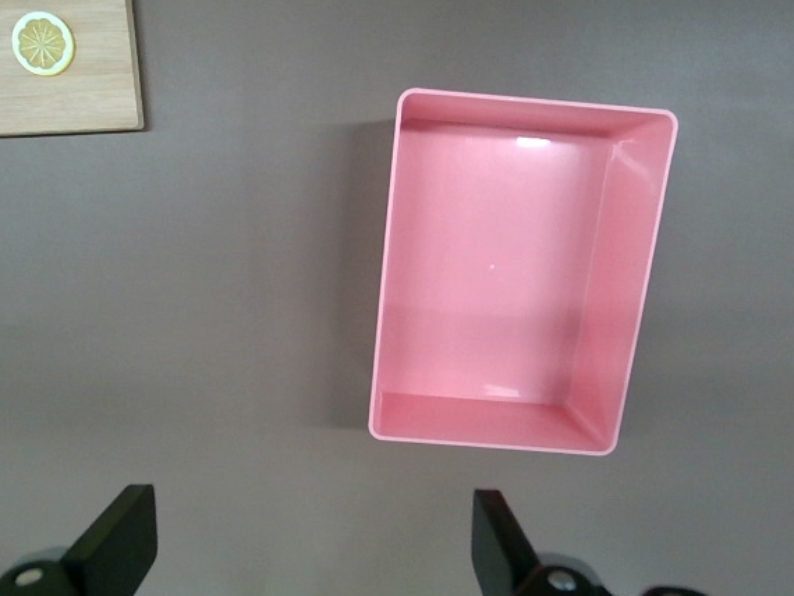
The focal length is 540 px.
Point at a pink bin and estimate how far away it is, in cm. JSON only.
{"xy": [525, 202], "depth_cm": 56.9}
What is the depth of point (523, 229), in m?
0.575
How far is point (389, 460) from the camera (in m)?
0.631
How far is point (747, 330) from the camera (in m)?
0.595
